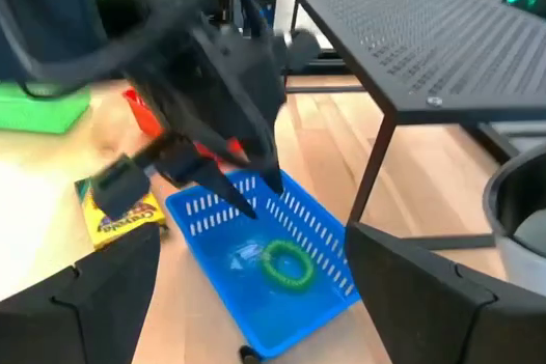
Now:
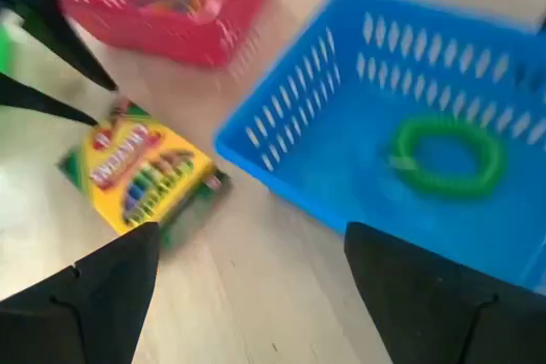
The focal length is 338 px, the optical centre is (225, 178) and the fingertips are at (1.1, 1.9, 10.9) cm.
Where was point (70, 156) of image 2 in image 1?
[84, 181]
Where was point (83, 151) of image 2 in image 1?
[92, 182]
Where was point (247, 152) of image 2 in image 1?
[183, 216]
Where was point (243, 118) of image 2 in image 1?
[187, 195]
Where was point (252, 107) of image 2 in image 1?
[194, 193]
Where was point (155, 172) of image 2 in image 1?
[131, 209]
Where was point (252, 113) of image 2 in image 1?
[193, 197]
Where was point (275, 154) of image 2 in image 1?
[199, 227]
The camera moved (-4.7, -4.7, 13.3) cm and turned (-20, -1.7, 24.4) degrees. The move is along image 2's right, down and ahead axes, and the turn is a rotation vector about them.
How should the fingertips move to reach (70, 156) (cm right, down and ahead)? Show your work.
In image 1: (84, 181)
Lens distortion: small
Without the rotation = (84, 181) rotated by (20, 1.7, -24.4) degrees = (81, 122)
Disparity in y = 122 - 156 = -34 px
Pixels from centre = 122 - 178 = -56 px
Depth = (focal length * move down - pixels from centre * move ahead) / disparity = (338 * (-4.7) - (-56) * 13.3) / (-34) = (-1588.6 - (-744.8)) / (-34) = -843.8 / (-34) = 24.8 cm
Right of the camera = (x - centre x) * depth / focal length = (70 - 225) * 24.8 / 338 = -11.4 cm
Down from the camera = (y - centre y) * depth / focal length = (156 - 178) * 24.8 / 338 = -1.6 cm
From the fingertips = (right, down, depth) - fingertips = (-11.4, -1.6, 24.8) - (1.1, 1.9, 10.9) = (-12.5, -3.5, 13.9) cm
If I closed now, would that point be between the fingertips? no
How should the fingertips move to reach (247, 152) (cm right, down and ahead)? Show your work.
In image 1: (183, 216)
Lens distortion: small
Without the rotation = (183, 216) rotated by (20, 1.7, -24.4) degrees = (187, 112)
Disparity in x = 187 - 247 = -60 px
Pixels from centre = 187 - 225 = -38 px
Depth = (focal length * move right - pixels from centre * move ahead) / disparity = (338 * (-4.7) - (-38) * 13.3) / (-60) = (-1588.6 - (-505.4)) / (-60) = -1083.2 / (-60) = 18.1 cm
Right of the camera = (x - centre x) * depth / focal length = (247 - 225) * 18.1 / 338 = 1.2 cm
Down from the camera = (y - centre y) * depth / focal length = (152 - 178) * 18.1 / 338 = -1.4 cm
From the fingertips = (right, down, depth) - fingertips = (1.2, -1.4, 18.1) - (1.1, 1.9, 10.9) = (0.1, -3.3, 7.2) cm
If I closed now, would that point be between the fingertips? no
